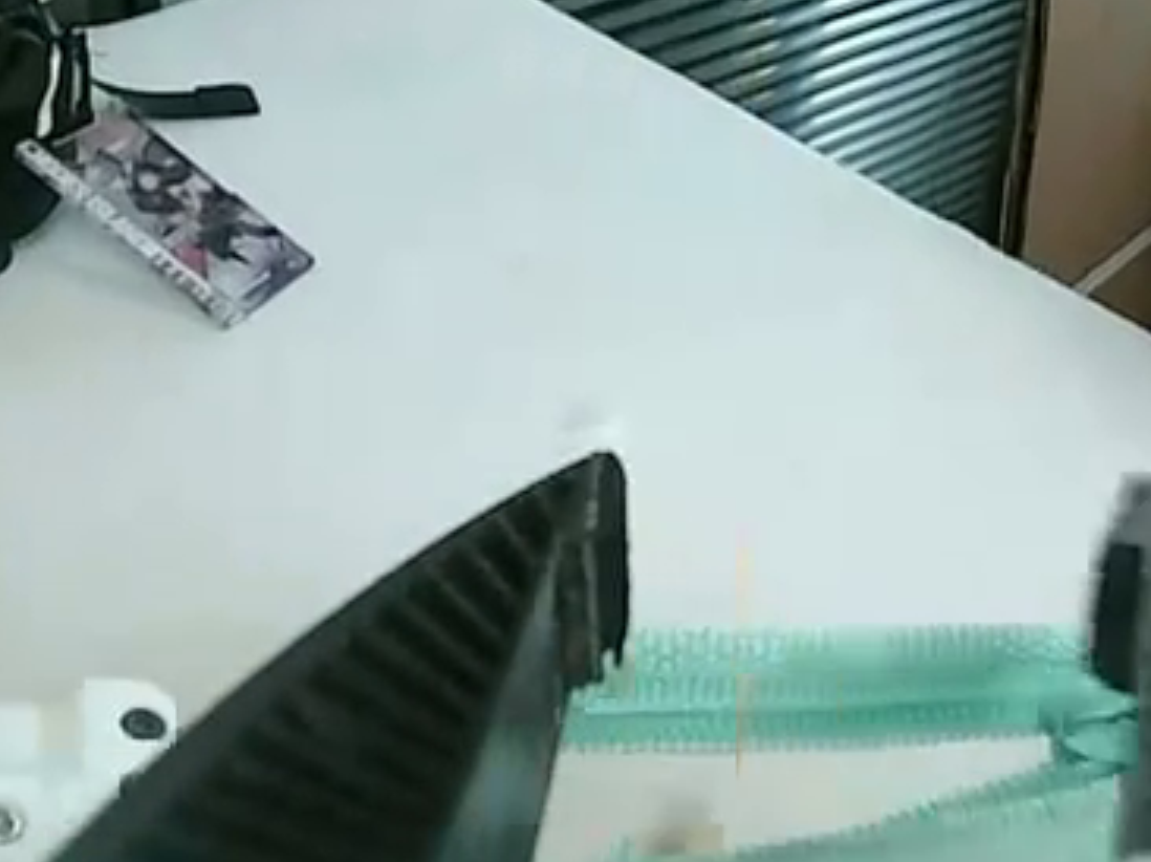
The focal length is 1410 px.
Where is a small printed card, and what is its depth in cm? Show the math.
Position in the image: (171, 218)
Edges: (71, 132), (272, 295)
Size in the image = √((272 - 71)² + (295 - 132)²) = 259 px
Real size ≈ 9.6 cm
Distance = focal length × real size / size in the image = 1410 × 9.6 / 259 = 52.3 cm
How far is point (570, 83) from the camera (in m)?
0.667
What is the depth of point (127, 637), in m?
0.387
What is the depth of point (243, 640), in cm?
38.9
